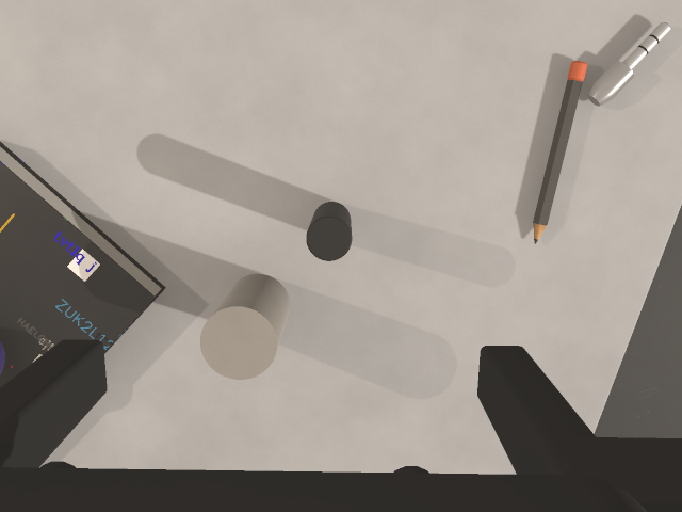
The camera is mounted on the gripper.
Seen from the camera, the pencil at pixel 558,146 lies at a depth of 317 mm.
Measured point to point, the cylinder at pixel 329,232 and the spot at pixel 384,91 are 96 mm apart.
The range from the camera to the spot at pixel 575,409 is 357 mm.
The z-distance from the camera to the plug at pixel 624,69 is 304 mm.
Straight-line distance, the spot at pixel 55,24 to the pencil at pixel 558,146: 281 mm.
